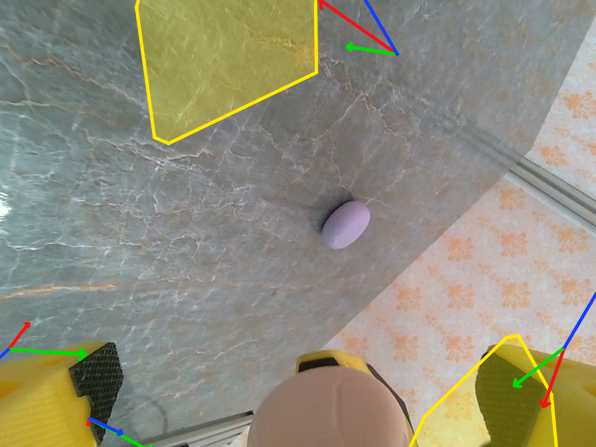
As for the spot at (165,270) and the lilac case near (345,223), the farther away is the lilac case near (345,223).
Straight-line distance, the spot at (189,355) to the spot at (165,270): 5.6 inches.
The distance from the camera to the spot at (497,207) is 28.4 inches.
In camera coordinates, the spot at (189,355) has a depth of 13.4 inches.
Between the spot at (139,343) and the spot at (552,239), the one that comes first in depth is the spot at (139,343).
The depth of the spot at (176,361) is 13.1 inches.
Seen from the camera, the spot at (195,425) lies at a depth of 19.9 inches.
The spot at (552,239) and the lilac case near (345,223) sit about 22.1 inches from each other.
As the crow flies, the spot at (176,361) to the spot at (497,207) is 26.1 inches.
